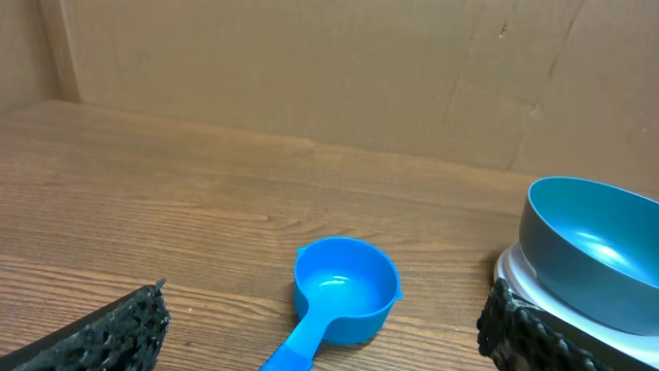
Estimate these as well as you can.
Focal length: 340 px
The Euclidean distance from the gripper fingertips to the scale located at (513, 269) is 0.289 m.
The approach depth from the fingertips to the blue scoop located at (348, 293) is about 0.161 m.
Laterally, the blue scoop located at (348, 293) lies away from the gripper tips by 0.016 m to the right.
